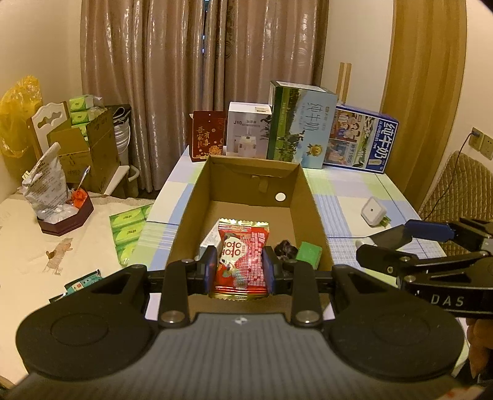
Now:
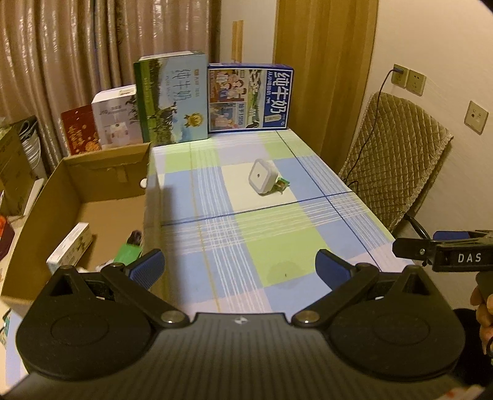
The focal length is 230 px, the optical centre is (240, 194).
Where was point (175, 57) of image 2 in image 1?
[312, 91]
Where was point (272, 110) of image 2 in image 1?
[376, 155]
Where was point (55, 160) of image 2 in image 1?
[141, 152]
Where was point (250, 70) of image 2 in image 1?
[366, 116]
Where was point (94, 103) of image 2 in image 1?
[231, 112]
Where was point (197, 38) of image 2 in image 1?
[301, 70]
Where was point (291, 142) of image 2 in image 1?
[388, 186]
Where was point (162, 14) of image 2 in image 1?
[271, 40]
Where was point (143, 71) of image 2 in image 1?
[283, 96]
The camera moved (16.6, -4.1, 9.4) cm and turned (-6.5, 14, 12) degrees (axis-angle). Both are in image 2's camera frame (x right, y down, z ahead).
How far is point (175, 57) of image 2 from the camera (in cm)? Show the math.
In image 1: (312, 91)
Lens distortion: too large to triangulate
Estimated depth ≈ 52.0 cm
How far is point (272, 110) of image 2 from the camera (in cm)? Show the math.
In image 1: (376, 155)
Lens distortion: too large to triangulate
Estimated depth ≈ 74.5 cm
